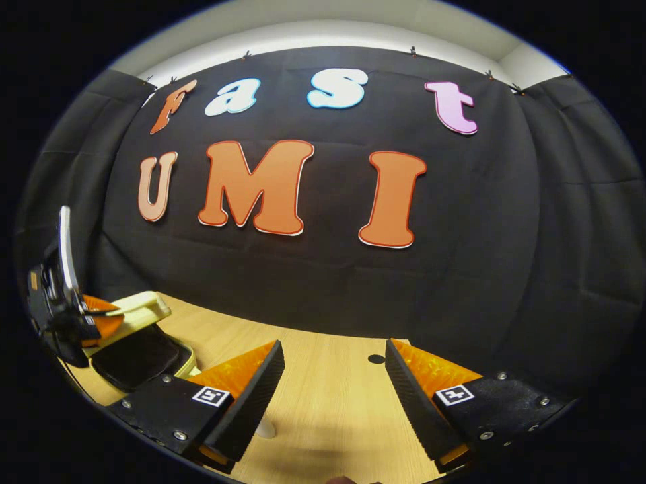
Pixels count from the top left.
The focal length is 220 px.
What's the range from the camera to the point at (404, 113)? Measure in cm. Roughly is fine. Roughly 50cm
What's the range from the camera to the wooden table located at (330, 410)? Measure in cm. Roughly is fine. Roughly 32cm
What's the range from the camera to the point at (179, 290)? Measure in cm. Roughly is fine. Roughly 69cm
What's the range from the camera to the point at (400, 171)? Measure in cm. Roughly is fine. Roughly 53cm
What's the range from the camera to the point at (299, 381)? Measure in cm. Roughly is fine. Roughly 42cm
